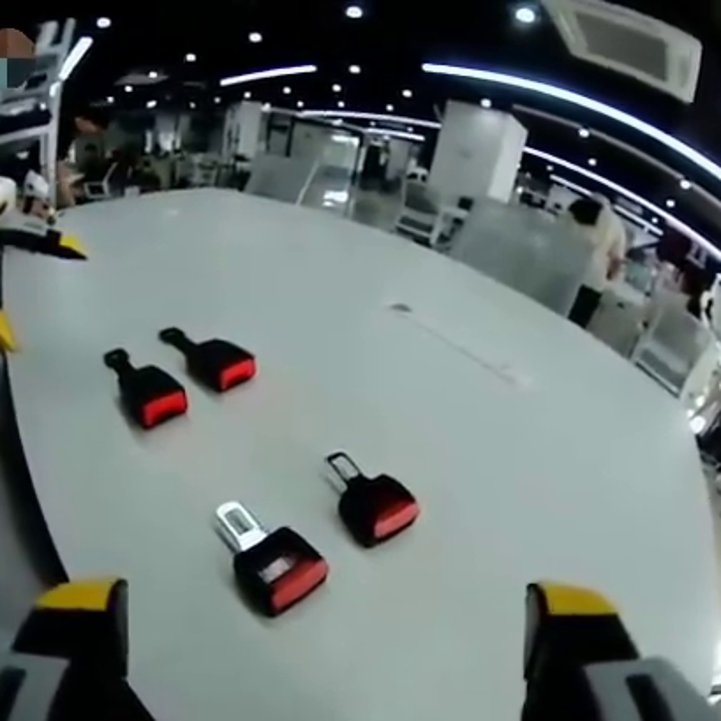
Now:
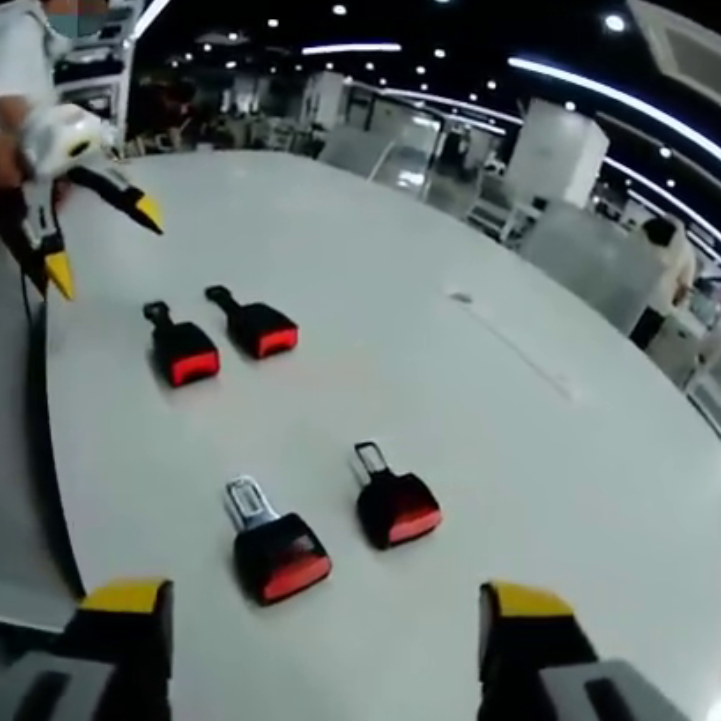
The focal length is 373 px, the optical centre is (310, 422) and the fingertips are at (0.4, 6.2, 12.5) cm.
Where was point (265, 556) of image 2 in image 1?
[264, 570]
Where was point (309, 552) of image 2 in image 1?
[305, 559]
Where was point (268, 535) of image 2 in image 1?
[264, 550]
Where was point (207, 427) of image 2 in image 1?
[184, 463]
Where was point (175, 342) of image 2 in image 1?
[140, 387]
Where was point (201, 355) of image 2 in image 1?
[169, 395]
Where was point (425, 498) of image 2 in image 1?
[401, 494]
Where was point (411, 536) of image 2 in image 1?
[394, 531]
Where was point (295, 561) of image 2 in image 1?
[293, 570]
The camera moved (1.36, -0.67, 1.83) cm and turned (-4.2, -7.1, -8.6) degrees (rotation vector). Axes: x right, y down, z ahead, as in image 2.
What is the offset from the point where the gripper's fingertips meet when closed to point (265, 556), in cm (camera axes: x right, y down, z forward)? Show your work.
In image 1: (264, 570)
Lens distortion: small
Corrected for the turn = (264, 570) rotated by (4.2, 7.1, 8.6) degrees = (292, 533)
Parallax in x = 292 − 265 = 27 px
Pixels from centre = 292 − 310 = -18 px
Depth = (focal length × move right − pixels from centre × move ahead) ÷ parallax = (373 × 1.36 − (-18) × 1.83) ÷ 27 = (507.28 − (-32.94)) ÷ 27 = 540.22 ÷ 27 = 20.0 cm
Right of the camera ≈ -2.6 cm
Down from the camera ≈ 7.6 cm
From the fingertips = (right, down, depth) − fingertips = (-2.6, 7.6, 20.0) − (0.4, 6.2, 12.5) = (-3.0, 1.4, 7.5) cm
Between the fingers? no
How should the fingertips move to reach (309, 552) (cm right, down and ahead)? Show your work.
In image 1: (305, 559)
Lens distortion: too large to triangulate
Depth ≈ 21.2 cm
Right of the camera ≈ -0.1 cm
Down from the camera ≈ 7.7 cm
From the fingertips = (right, down, depth) − fingertips = (-0.1, 7.7, 21.2) − (0.4, 6.2, 12.5) = (-0.5, 1.5, 8.7) cm
Between the fingers? no
